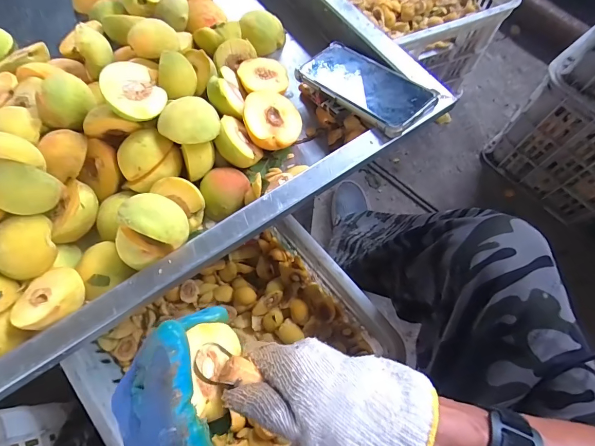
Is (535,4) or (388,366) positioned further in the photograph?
(535,4)

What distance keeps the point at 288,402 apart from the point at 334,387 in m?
0.03

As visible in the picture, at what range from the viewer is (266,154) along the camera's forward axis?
16.86 inches

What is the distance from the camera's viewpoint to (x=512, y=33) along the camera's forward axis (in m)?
1.04

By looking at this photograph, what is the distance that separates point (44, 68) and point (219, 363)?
371mm

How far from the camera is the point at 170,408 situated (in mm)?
209

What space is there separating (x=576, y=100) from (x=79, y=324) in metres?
0.81

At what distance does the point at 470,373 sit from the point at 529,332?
6.3 cm

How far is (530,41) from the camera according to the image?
998mm

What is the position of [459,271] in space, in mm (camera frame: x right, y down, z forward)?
(155, 47, 339)

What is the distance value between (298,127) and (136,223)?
21.3 centimetres

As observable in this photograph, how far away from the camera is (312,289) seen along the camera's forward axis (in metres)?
0.57

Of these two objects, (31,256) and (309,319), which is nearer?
(31,256)

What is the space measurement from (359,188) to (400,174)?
126mm

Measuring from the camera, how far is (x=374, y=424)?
0.765ft

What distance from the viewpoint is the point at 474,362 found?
12.69 inches

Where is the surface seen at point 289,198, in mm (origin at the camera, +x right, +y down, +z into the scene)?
(-8, -25, 352)

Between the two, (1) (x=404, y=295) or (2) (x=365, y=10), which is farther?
(2) (x=365, y=10)

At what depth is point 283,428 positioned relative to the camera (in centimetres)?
24.1

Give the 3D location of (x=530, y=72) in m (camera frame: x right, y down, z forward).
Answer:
(0.634, -0.409, 0.962)

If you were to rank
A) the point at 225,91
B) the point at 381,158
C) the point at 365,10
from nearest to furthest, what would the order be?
1. the point at 225,91
2. the point at 365,10
3. the point at 381,158

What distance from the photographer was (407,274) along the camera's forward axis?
1.380ft

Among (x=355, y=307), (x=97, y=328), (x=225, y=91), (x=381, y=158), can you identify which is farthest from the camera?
(x=381, y=158)
